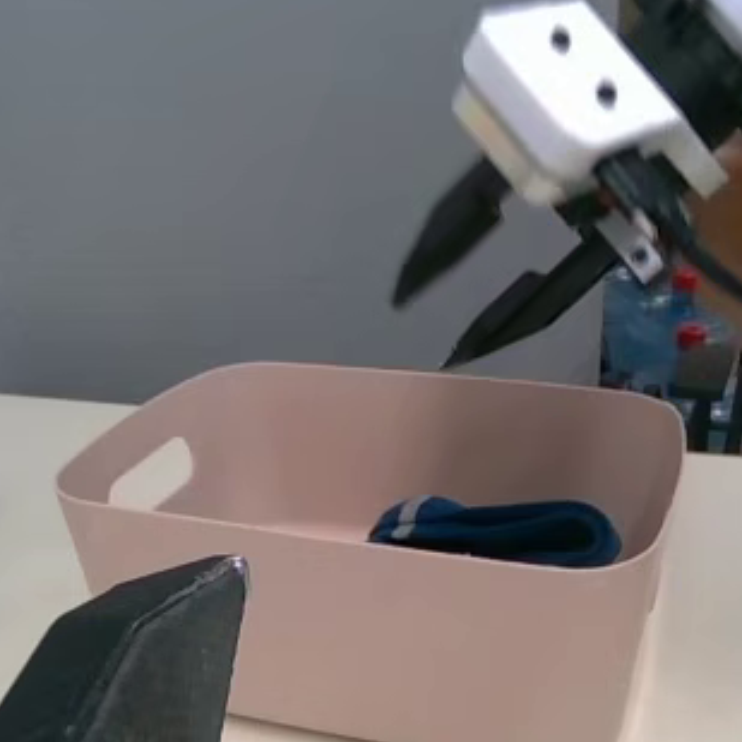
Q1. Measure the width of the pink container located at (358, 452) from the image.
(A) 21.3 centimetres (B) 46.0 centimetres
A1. A

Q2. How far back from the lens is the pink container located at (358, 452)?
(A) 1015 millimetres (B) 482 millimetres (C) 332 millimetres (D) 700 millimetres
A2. B

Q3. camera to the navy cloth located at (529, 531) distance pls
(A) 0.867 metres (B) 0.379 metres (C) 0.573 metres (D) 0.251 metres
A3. B

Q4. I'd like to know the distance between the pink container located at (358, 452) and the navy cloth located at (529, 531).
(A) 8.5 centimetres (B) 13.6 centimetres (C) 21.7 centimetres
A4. B

